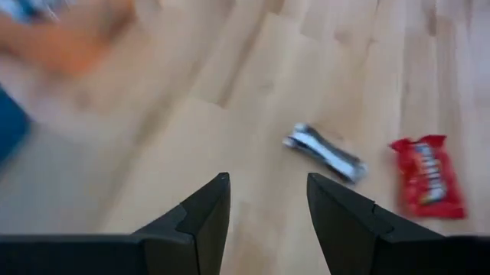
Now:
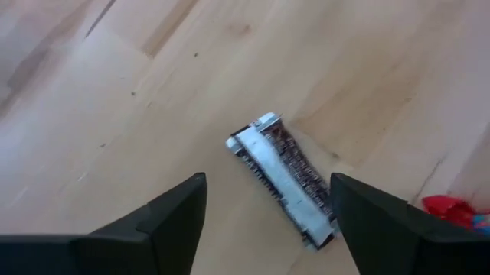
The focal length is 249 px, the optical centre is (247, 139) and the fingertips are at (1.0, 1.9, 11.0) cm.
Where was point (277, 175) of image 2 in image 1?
[322, 150]
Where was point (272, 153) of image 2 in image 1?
[316, 141]
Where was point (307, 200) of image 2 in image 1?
[338, 159]
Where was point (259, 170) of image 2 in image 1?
[313, 151]
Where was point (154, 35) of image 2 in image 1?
[221, 95]
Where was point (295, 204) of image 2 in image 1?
[334, 162]
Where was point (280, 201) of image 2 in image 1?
[327, 162]
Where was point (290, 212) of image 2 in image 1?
[334, 166]
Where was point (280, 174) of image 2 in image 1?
[323, 149]
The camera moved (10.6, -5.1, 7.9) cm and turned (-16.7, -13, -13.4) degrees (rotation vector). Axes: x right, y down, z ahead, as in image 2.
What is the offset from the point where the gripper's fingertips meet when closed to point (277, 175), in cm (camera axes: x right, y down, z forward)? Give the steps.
In image 1: (322, 150)
Lens distortion: small
With the camera's turn undone = (322, 150) rotated by (16.7, 13, 13.4) degrees = (395, 101)
Disparity in x = 395 - 277 = 118 px
Pixels from centre = 395 - 247 = 148 px
Depth = (focal length · move right - pixels from centre · move ahead) / disparity = (249 · 10.6 - 148 · 7.9) / 118 = (2639.4 - 1169.2) / 118 = 1470.2 / 118 = 12.5 cm
Right of the camera = (x - centre x) · depth / focal length = (277 - 247) · 12.5 / 249 = 1.5 cm
Down from the camera = (y - centre y) · depth / focal length = (175 - 139) · 12.5 / 249 = 1.8 cm
From the fingertips = (right, down, depth) - fingertips = (1.5, 1.8, 12.5) - (1.0, 1.9, 11.0) = (0.5, -0.1, 1.5) cm
Between the fingers? maybe
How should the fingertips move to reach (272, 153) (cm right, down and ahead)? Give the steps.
In image 1: (316, 141)
Lens distortion: small
With the camera's turn undone = (316, 141) rotated by (16.7, 13, 13.4) degrees = (392, 89)
Disparity in x = 392 - 272 = 120 px
Pixels from centre = 392 - 247 = 145 px
Depth = (focal length · move right - pixels from centre · move ahead) / disparity = (249 · 10.6 - 145 · 7.9) / 120 = (2639.4 - 1145.5) / 120 = 1493.9 / 120 = 12.4 cm
Right of the camera = (x - centre x) · depth / focal length = (272 - 247) · 12.4 / 249 = 1.2 cm
Down from the camera = (y - centre y) · depth / focal length = (153 - 139) · 12.4 / 249 = 0.7 cm
From the fingertips = (right, down, depth) - fingertips = (1.2, 0.7, 12.4) - (1.0, 1.9, 11.0) = (0.2, -1.2, 1.4) cm
Between the fingers? no
